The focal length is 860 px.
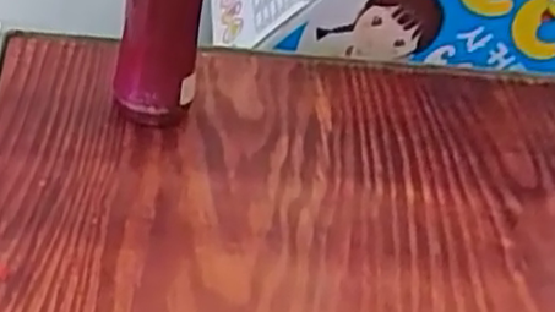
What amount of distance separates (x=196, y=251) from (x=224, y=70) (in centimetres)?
23.9

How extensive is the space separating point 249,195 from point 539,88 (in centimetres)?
36.3

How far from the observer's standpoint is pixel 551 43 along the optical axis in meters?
0.92

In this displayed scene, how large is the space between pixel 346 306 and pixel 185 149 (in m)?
0.20

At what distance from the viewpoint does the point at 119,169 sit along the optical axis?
2.334 feet

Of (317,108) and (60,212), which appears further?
(317,108)

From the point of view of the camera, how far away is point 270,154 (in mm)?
744

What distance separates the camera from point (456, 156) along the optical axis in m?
0.79

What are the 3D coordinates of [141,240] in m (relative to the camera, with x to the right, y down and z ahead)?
(-0.101, 0.063, 0.635)

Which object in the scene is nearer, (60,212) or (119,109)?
(60,212)

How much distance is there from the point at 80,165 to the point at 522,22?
0.47 metres

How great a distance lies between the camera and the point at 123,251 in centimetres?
62.3

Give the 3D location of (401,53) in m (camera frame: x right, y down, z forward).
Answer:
(0.123, -0.105, 0.906)

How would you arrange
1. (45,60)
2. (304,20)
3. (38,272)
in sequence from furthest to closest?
(304,20) → (45,60) → (38,272)

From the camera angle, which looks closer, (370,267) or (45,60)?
(370,267)

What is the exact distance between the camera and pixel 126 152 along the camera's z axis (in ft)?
2.34

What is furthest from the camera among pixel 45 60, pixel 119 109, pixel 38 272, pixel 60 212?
pixel 45 60

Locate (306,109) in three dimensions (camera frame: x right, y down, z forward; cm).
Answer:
(2.5, -4.2, 79.6)

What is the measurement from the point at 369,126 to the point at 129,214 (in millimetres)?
238

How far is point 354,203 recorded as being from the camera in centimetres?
70.2

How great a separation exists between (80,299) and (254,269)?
12.6 centimetres

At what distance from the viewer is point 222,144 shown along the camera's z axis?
0.74 meters

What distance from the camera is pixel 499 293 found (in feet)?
2.21
